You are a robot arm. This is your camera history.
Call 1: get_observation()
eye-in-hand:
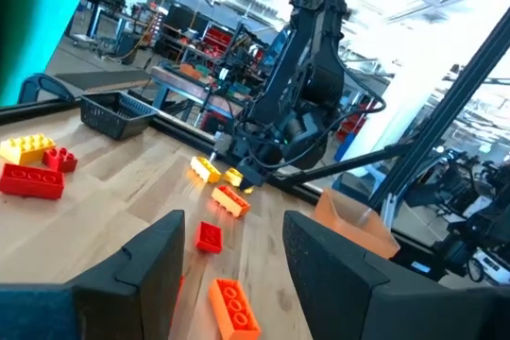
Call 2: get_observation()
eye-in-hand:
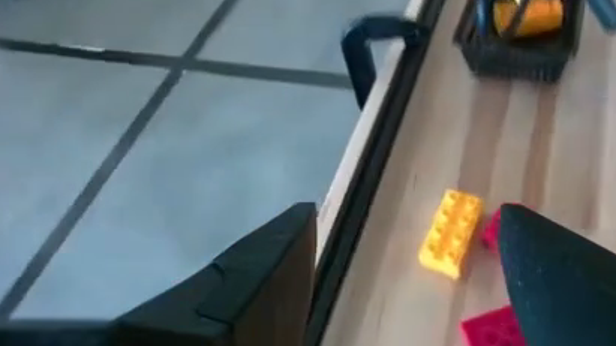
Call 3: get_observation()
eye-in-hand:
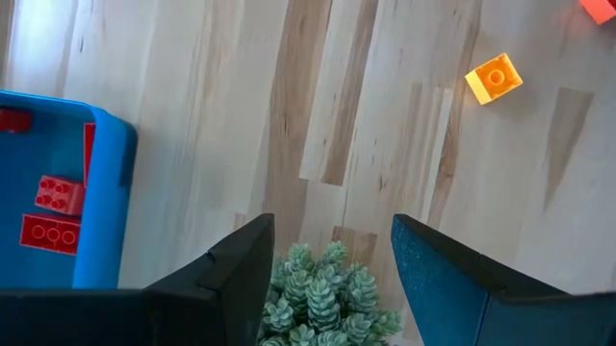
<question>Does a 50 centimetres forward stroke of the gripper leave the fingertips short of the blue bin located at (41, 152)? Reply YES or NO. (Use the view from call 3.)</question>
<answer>NO</answer>
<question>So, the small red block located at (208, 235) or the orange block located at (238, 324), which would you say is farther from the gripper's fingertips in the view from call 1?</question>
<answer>The small red block</answer>
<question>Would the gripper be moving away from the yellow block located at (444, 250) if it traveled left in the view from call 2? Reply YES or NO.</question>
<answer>YES</answer>
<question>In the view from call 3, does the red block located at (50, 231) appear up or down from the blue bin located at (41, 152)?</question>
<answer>Down</answer>
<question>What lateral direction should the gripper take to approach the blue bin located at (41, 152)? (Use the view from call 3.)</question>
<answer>Left</answer>
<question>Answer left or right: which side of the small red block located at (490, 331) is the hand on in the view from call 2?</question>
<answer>Left</answer>
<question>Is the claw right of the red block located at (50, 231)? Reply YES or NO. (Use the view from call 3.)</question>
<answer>YES</answer>
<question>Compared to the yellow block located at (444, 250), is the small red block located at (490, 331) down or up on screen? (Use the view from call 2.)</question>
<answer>Down</answer>
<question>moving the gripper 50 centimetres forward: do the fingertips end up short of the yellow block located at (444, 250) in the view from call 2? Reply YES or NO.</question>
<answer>NO</answer>
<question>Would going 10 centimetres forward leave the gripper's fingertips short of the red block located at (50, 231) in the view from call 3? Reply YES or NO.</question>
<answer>YES</answer>
